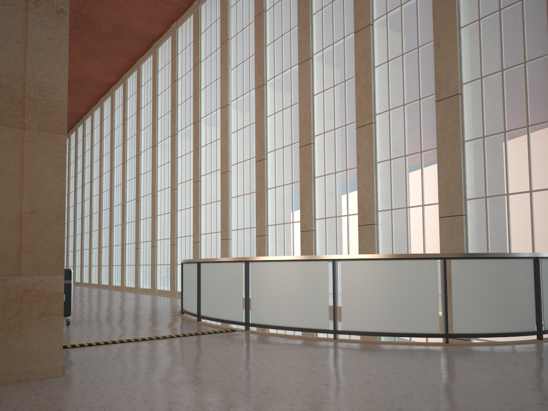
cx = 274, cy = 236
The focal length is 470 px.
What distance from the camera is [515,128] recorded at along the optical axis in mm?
12377

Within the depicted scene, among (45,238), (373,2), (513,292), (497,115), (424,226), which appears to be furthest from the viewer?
(373,2)

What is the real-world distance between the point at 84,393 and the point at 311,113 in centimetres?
1539

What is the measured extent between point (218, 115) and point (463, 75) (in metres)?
14.9

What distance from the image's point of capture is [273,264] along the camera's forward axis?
10.8m

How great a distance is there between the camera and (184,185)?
2898cm

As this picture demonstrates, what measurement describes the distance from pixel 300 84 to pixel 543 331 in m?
13.8

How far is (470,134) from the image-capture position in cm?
1344

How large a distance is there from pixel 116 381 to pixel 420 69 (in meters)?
13.0

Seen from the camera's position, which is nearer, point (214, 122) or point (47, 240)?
point (47, 240)

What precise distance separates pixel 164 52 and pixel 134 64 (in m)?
5.78

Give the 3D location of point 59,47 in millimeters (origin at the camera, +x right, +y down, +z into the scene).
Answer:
(-3191, -2810, 7034)

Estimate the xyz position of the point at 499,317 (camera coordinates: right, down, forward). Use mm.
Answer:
(4394, 1583, 9246)

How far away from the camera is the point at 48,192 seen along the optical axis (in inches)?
269

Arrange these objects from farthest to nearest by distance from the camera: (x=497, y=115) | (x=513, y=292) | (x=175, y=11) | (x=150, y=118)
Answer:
(x=150, y=118) > (x=175, y=11) > (x=497, y=115) > (x=513, y=292)

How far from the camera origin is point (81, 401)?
216 inches

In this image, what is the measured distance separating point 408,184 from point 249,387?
1081 cm

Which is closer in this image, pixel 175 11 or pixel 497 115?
pixel 497 115

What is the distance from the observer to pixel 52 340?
676cm

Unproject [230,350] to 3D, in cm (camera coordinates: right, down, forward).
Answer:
(-81, 211, 878)

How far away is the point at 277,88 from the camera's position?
21266mm

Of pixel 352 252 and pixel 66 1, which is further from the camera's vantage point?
pixel 352 252

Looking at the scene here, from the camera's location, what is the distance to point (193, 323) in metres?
13.0
